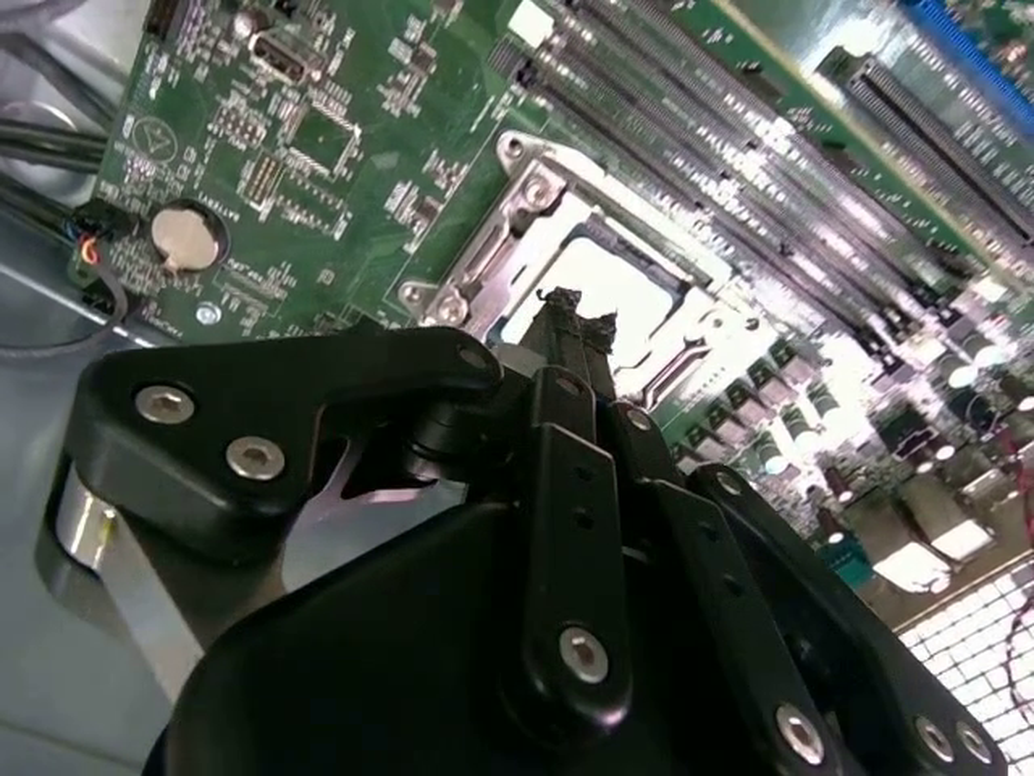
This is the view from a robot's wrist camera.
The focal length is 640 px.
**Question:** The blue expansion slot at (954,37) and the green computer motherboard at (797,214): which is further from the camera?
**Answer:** The green computer motherboard

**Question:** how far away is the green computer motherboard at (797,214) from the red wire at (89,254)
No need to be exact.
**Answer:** 20 centimeters

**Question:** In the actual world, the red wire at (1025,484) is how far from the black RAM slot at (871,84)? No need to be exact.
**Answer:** 15 centimeters

